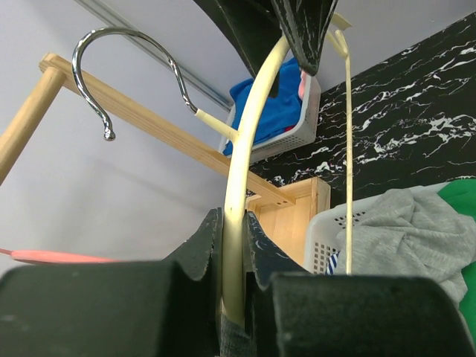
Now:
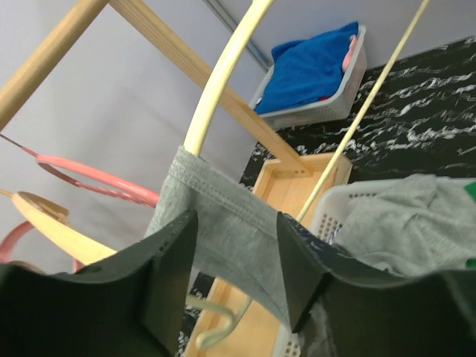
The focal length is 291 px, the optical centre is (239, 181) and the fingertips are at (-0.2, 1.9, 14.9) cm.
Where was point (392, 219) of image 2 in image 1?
[384, 246]
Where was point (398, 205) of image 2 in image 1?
[384, 228]
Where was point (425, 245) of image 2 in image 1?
[421, 263]
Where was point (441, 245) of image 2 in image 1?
[435, 260]
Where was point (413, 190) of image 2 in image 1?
[393, 207]
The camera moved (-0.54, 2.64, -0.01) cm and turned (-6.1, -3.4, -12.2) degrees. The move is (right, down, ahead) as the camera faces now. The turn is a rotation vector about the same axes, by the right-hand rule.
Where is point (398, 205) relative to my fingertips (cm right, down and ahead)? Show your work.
Match in image 1: (384, 228)
Lens distortion: small
Corrected for the turn = (384, 228) rotated by (6.1, 3.4, 12.2) degrees = (393, 229)
Parallax in y = 229 - 205 = 24 px
Pixels from centre = 229 - 181 = 48 px
Depth = (focal length × move down - pixels from centre × move ahead) / parallax = (291 × 2.64 - 48 × (-0.01)) / 24 = (768.24 - (-0.48)) / 24 = 768.72 / 24 = 32.0 cm
Right of the camera ≈ 17.7 cm
Down from the camera ≈ 2.7 cm
From the fingertips = (right, down, depth) - fingertips = (17.7, 2.7, 32.0) - (-0.2, 1.9, 14.9) = (17.9, 0.8, 17.1) cm
Between the fingers? no
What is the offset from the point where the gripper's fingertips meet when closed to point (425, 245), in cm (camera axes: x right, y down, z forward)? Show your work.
Match in image 1: (421, 263)
Lens distortion: small
Corrected for the turn = (421, 263) rotated by (6.1, 3.4, 12.2) degrees = (421, 271)
Parallax in y = 271 - 245 = 26 px
Pixels from centre = 271 - 181 = 90 px
Depth = (focal length × move down - pixels from centre × move ahead) / parallax = (291 × 2.64 - 90 × (-0.01)) / 26 = (768.24 - (-0.9)) / 26 = 769.14 / 26 = 29.6 cm
Right of the camera ≈ 19.3 cm
Down from the camera ≈ 6.6 cm
From the fingertips = (right, down, depth) - fingertips = (19.3, 6.6, 29.6) - (-0.2, 1.9, 14.9) = (19.5, 4.7, 14.7) cm
Between the fingers? no
